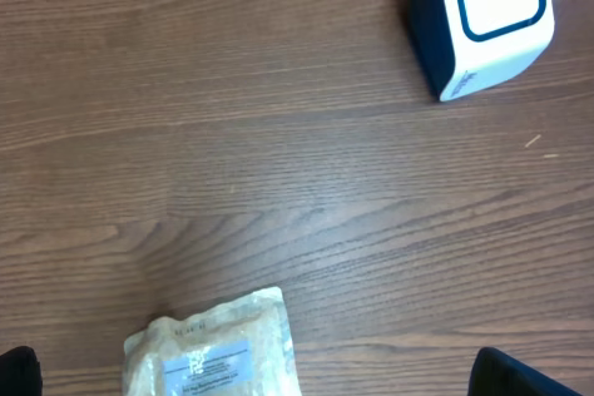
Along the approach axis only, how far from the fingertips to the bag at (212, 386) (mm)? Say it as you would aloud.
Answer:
one hundred sixty-six millimetres
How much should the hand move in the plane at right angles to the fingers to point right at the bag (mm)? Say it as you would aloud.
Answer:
left twenty-nine millimetres, then down one hundred eighty-six millimetres
